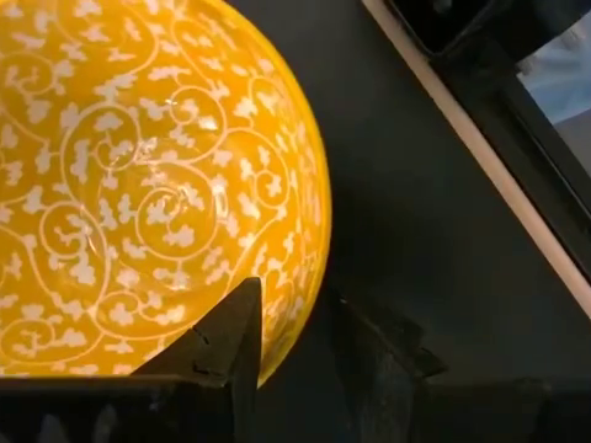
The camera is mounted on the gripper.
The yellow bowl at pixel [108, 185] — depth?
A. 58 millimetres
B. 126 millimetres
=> B.
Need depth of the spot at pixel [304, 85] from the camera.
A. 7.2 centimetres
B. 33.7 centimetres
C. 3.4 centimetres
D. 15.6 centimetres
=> D.
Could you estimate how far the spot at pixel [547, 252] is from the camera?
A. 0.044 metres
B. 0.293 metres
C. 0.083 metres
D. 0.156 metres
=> D.
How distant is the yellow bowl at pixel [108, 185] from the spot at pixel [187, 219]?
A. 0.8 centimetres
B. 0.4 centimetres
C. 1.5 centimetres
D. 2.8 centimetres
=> D.
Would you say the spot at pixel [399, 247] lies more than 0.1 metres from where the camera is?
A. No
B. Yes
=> B.
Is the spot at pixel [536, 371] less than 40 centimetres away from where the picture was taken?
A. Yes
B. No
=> A.
